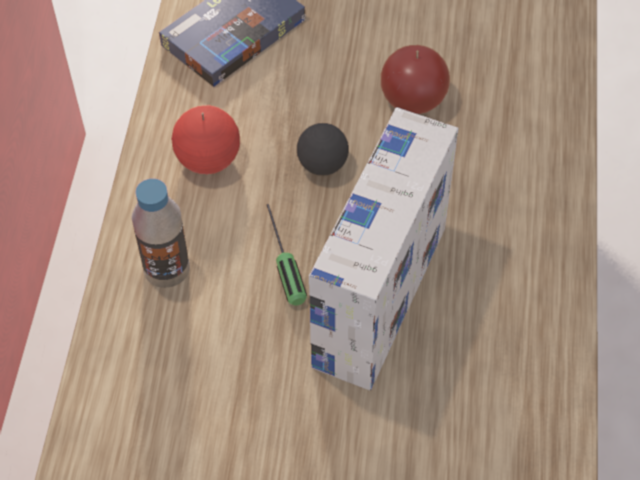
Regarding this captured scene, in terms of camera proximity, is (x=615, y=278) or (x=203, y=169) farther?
(x=615, y=278)

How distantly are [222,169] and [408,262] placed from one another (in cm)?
27.3

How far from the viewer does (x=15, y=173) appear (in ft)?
6.78

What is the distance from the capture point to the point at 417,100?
1.37 m

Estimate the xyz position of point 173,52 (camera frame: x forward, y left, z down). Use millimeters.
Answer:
(1462, 170, -217)

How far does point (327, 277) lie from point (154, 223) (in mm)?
204

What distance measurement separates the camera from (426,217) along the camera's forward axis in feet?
3.90

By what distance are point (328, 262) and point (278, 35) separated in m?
0.46

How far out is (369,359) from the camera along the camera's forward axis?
3.853ft

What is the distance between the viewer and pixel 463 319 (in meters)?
1.27

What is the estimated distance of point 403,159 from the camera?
1167 millimetres

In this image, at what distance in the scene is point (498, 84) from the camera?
144.1 cm

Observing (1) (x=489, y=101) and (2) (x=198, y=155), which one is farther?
(1) (x=489, y=101)

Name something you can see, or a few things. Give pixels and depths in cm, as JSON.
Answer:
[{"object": "box", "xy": [228, 34], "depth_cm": 145.5}, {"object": "bottle", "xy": [160, 235], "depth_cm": 121.4}]

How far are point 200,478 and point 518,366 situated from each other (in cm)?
32.8

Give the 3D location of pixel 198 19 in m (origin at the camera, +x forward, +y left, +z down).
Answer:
(1.468, 0.141, -0.257)

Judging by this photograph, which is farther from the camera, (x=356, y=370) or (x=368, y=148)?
(x=368, y=148)

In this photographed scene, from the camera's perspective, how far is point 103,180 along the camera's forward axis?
2415 millimetres
